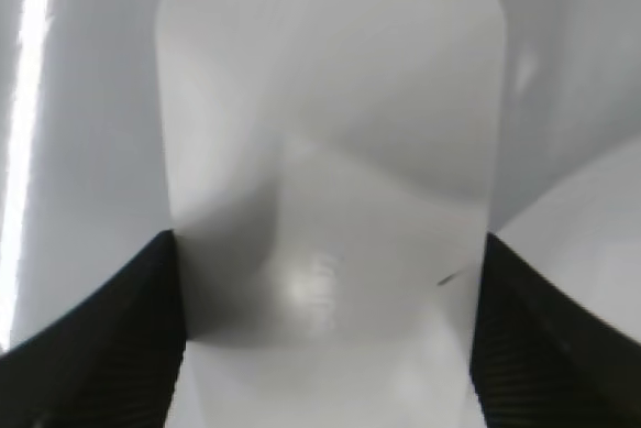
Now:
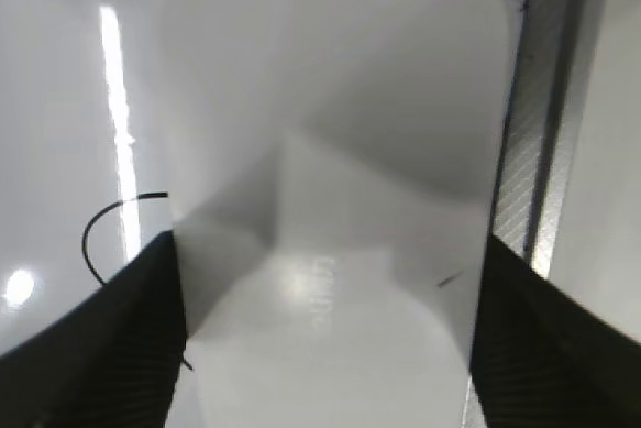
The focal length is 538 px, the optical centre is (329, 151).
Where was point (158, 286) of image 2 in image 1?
on the gripper
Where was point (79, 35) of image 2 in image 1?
out of view
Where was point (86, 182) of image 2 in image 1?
out of view
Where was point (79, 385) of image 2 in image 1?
on the gripper
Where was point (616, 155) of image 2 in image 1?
out of view
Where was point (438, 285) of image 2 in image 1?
moved
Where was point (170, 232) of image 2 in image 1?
on the gripper
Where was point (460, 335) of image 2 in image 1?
moved
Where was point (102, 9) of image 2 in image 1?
out of view
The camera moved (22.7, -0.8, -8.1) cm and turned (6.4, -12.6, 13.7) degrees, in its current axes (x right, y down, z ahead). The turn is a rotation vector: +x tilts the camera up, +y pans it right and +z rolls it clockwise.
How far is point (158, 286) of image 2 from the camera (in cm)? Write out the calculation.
Match in image 1: it moves with the camera, so can't triangulate
Estimated depth: about 9.5 cm
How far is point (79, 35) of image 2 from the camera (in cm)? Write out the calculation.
Match in image 1: out of view, so can't triangulate
Estimated depth: about 16.3 cm
